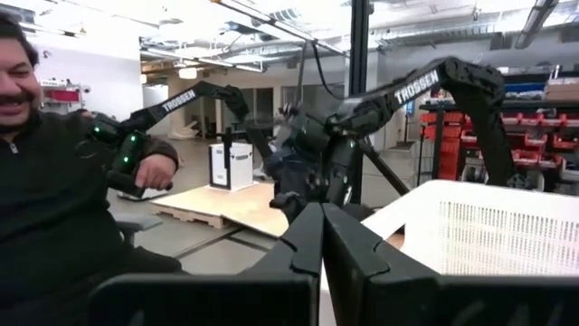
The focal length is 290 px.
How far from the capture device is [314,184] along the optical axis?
0.442 metres

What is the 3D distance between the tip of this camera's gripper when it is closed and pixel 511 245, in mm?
336

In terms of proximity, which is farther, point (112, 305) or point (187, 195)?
point (187, 195)

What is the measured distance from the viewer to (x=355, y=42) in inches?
28.33

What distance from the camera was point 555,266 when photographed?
0.308 metres

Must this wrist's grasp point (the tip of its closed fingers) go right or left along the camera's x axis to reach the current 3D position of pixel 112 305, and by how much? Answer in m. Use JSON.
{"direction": "left", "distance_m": 0.033}

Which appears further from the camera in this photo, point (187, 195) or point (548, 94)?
point (187, 195)

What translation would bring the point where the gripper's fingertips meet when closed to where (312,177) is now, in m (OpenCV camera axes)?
(0.023, 0.000, 0.336)

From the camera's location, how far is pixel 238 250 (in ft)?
7.606

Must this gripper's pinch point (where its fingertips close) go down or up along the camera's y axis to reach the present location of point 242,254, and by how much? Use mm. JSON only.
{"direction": "down", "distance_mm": 675}

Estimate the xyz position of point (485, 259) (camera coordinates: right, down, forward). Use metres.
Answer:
(0.230, 0.112, 0.344)

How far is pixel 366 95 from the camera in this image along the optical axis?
0.483 metres

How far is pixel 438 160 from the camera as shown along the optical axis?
2.362 meters

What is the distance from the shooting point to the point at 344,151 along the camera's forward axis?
1.538 feet

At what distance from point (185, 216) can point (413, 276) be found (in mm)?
3134

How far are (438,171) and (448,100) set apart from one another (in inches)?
22.23

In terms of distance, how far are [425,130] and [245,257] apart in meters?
1.767

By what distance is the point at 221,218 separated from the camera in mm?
2769

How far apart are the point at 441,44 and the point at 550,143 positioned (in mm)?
3169

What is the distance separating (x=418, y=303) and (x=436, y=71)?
1.842 feet

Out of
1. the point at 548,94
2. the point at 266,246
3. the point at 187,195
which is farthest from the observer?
the point at 187,195

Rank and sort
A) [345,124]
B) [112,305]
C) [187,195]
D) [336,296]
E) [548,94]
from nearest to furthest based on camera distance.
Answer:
[112,305]
[336,296]
[345,124]
[548,94]
[187,195]

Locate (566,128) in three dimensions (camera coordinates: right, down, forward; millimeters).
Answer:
(1616, -213, 1701)

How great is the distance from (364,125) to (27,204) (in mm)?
584

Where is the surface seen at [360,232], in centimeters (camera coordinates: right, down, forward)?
(1.9, 1.8, 7.9)

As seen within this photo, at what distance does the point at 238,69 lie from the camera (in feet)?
16.707

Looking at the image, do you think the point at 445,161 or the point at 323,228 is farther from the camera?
the point at 445,161
